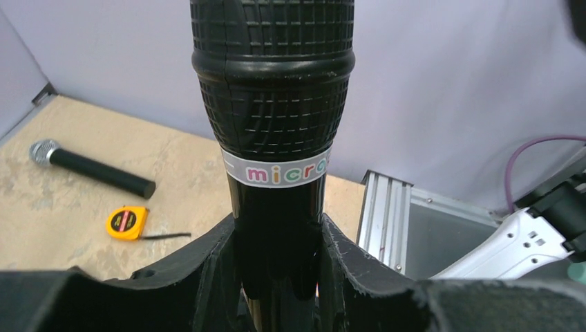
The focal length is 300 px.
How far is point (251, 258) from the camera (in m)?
0.113
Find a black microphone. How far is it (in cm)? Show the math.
Pixel: (48, 155)
Edges: (30, 147), (154, 186)
Size in the image = sqrt((154 - 30)^2 + (186 - 147)^2) = 130 px
Real size ≈ 22.7 cm
Distance from the camera = focal length * real size / size in the image = 300 * 22.7 / 130 = 52.4 cm
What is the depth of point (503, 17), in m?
0.347
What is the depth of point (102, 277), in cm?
46.5
